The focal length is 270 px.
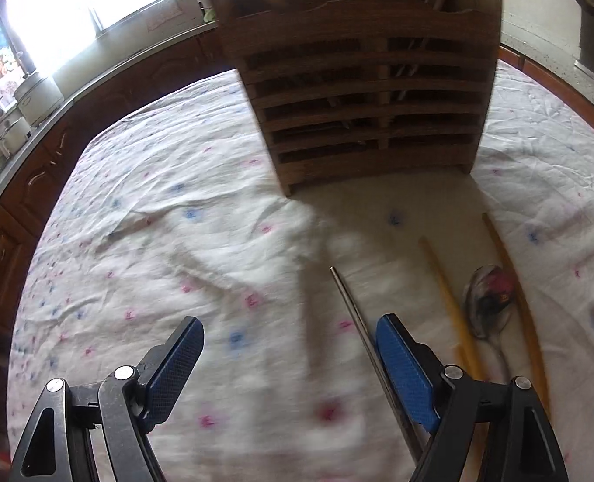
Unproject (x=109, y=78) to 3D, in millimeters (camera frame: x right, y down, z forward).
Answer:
(-865, -774, 866)

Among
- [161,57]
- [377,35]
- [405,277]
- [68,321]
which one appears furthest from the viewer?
[161,57]

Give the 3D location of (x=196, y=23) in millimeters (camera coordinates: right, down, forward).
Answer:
(-570, -1278, 1110)

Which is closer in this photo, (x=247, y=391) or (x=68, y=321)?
(x=247, y=391)

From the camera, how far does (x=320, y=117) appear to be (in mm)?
133

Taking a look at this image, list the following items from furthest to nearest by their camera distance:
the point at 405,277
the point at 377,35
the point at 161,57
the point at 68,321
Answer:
the point at 161,57 > the point at 68,321 > the point at 405,277 > the point at 377,35

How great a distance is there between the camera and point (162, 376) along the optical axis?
7.2cm

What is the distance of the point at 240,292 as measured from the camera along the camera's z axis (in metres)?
0.140

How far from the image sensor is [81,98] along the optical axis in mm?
869

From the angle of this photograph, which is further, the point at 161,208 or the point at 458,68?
the point at 161,208

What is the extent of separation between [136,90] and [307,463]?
1.424 m

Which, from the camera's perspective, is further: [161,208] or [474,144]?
[161,208]

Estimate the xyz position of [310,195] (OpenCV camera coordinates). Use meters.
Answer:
(0.008, -0.029, 0.171)

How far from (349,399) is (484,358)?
0.067 metres

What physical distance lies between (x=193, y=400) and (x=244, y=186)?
0.143 m

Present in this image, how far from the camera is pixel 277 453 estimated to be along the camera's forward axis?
90 mm

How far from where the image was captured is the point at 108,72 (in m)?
0.900

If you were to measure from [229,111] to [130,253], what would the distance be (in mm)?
188

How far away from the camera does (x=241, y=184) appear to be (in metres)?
0.190

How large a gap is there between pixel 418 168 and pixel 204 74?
1222mm

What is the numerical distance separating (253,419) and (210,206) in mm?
140

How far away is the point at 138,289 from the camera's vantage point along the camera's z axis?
15.4 cm

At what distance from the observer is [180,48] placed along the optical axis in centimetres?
88.4
